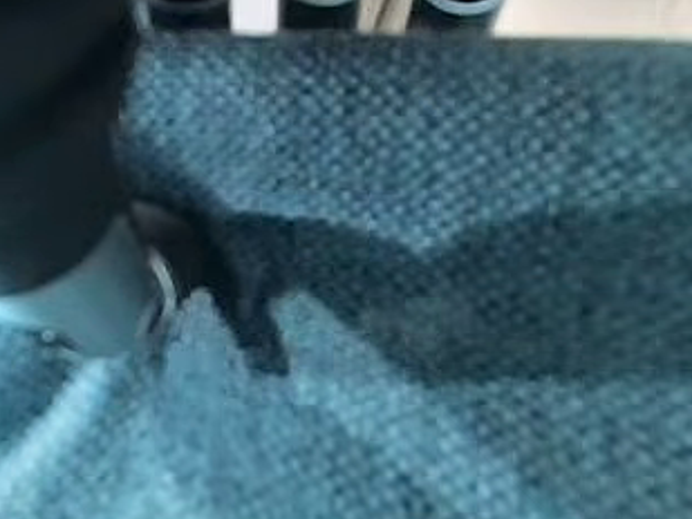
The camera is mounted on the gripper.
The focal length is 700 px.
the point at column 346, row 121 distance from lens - 0.102m
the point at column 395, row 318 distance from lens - 0.097m
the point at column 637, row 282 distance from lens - 0.095m
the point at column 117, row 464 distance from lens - 0.094m
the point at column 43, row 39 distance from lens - 0.054m
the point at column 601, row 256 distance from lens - 0.096m
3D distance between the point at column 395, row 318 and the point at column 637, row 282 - 0.030m
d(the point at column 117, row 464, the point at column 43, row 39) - 0.061m
